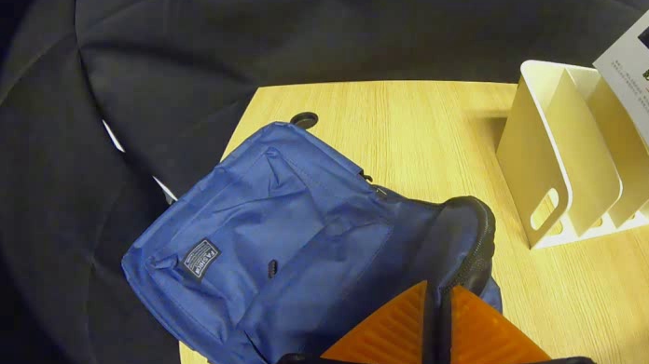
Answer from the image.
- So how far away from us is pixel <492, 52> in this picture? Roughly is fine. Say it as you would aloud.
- Four hundred eighty-one millimetres
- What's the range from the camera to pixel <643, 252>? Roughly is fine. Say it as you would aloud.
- Two hundred fifty-seven millimetres
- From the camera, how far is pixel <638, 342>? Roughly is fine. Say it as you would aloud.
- One hundred eighty-three millimetres
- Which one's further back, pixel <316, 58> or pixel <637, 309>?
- Pixel <316, 58>
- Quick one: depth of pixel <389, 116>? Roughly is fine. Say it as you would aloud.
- Five hundred fifty-three millimetres
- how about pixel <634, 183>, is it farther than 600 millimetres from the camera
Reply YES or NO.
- NO
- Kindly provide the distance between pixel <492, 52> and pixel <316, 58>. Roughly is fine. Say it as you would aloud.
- Three hundred sixty-six millimetres
